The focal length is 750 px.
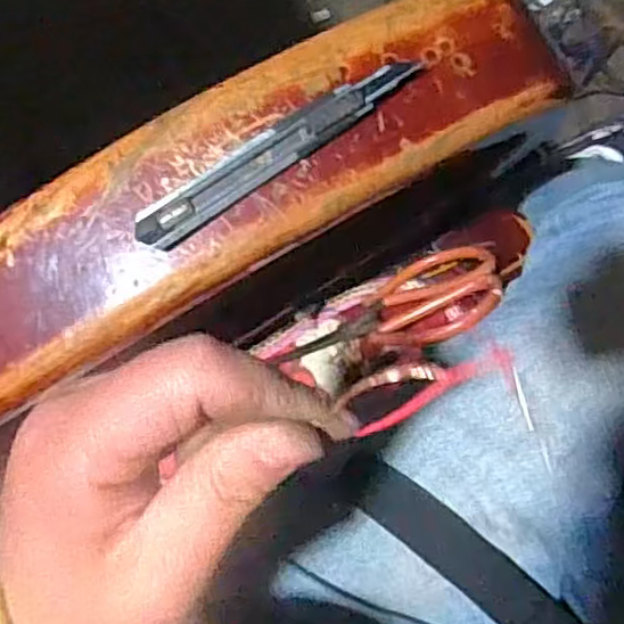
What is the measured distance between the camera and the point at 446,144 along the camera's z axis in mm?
364

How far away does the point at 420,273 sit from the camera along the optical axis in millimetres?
590

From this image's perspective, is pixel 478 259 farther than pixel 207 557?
Yes

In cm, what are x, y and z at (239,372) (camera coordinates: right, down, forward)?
(-1.8, 1.5, 18.3)

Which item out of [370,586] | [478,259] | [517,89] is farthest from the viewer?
[478,259]

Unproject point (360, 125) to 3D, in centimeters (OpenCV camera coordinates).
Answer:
(2.3, -8.7, 35.0)

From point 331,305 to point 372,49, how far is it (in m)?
0.278

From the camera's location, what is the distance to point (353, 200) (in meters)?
0.352

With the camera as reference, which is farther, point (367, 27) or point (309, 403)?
point (367, 27)

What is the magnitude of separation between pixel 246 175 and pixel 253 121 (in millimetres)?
27

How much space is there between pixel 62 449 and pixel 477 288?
406 mm

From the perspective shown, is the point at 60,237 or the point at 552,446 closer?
the point at 60,237

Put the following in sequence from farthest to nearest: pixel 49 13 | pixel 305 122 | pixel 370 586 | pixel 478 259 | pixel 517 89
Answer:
pixel 49 13 > pixel 478 259 > pixel 370 586 > pixel 517 89 > pixel 305 122

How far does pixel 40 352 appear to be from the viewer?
0.342 metres

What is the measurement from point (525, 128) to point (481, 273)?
1.615 ft

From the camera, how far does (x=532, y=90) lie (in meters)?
0.383

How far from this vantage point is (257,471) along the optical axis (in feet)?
0.626

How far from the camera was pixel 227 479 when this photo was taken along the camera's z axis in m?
0.191

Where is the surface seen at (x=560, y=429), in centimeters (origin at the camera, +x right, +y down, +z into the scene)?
(14.1, 6.6, 44.7)

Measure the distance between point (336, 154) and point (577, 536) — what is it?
0.882 feet

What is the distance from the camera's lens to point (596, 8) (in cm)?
93.6

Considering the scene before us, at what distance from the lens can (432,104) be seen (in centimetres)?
35.9

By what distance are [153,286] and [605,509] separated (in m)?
0.298
